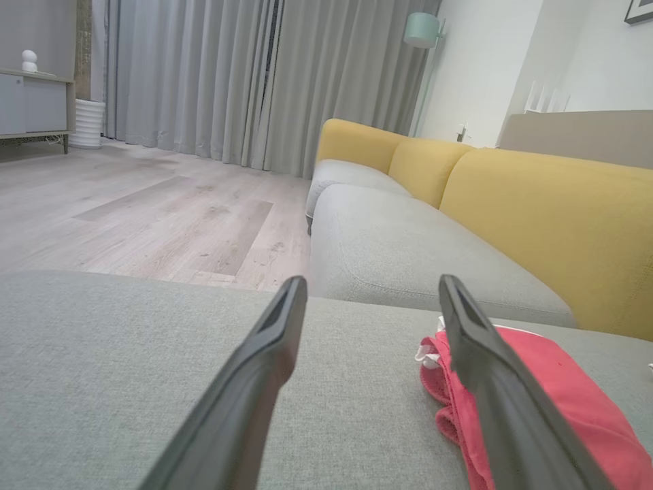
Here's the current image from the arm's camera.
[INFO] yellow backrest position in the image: x=587, y=239
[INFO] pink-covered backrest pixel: No pink-covered backrest visible
